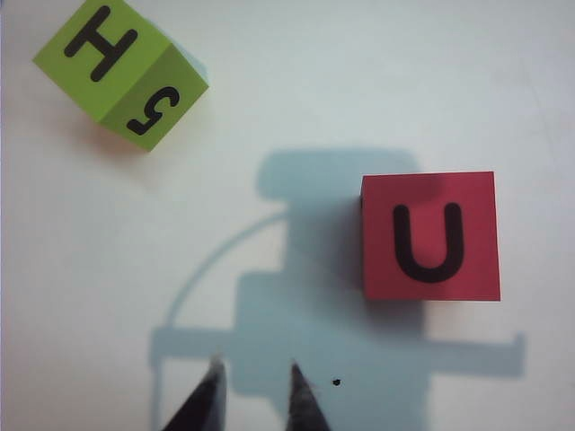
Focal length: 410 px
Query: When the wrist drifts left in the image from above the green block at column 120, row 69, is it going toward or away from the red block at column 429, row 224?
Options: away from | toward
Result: away from
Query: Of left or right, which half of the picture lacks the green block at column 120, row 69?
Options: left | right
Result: right
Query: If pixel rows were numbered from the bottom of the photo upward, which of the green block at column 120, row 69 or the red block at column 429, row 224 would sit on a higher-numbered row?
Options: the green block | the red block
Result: the green block
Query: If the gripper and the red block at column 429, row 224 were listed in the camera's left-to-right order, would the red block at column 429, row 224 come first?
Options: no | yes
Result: no
